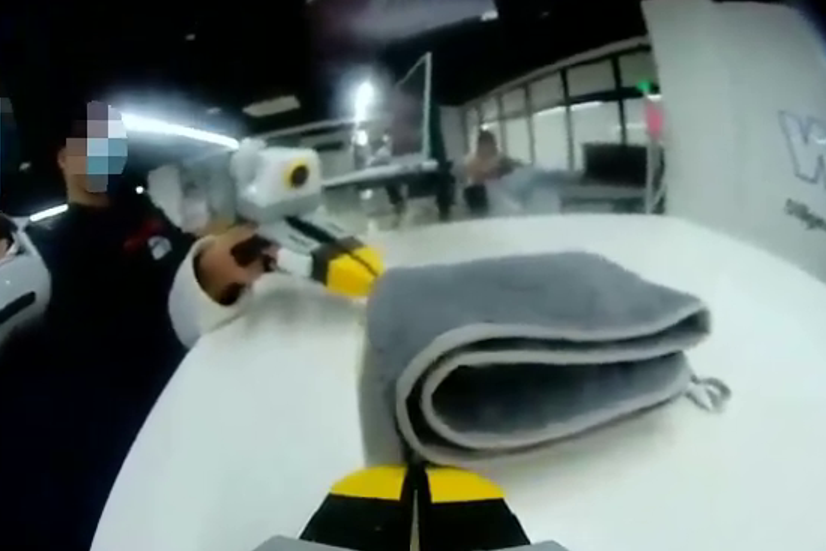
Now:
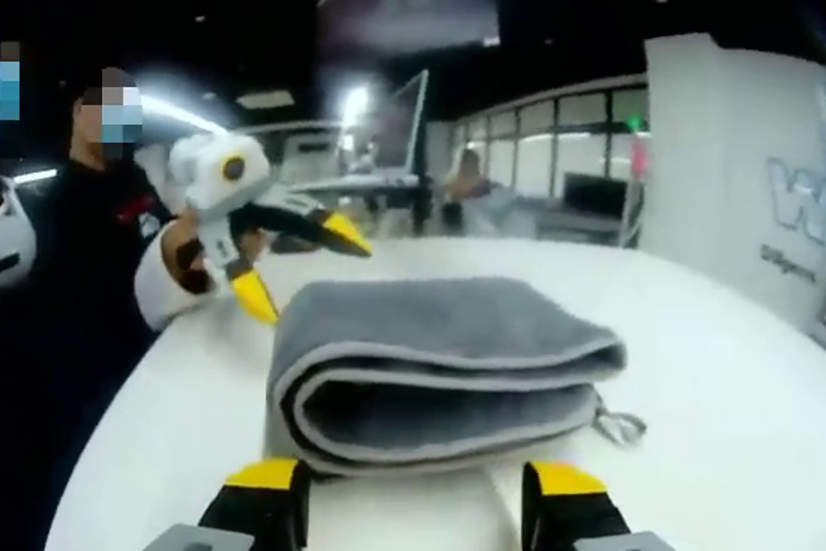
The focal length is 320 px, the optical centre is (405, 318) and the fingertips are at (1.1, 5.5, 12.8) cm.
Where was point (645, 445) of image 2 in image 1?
[731, 409]
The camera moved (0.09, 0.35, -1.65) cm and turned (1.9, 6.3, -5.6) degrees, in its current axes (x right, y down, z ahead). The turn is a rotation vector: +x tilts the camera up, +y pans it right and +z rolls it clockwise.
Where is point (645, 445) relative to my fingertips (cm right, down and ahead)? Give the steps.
Match in image 1: (731, 409)
Lens distortion: too large to triangulate
Estimated depth ≈ 14.7 cm
Right of the camera ≈ 15.0 cm
Down from the camera ≈ 8.0 cm
From the fingertips = (right, down, depth) - fingertips = (15.0, 8.0, 14.7) - (1.1, 5.5, 12.8) = (13.9, 2.5, 1.9) cm
Would the fingertips close on that exact spot? no
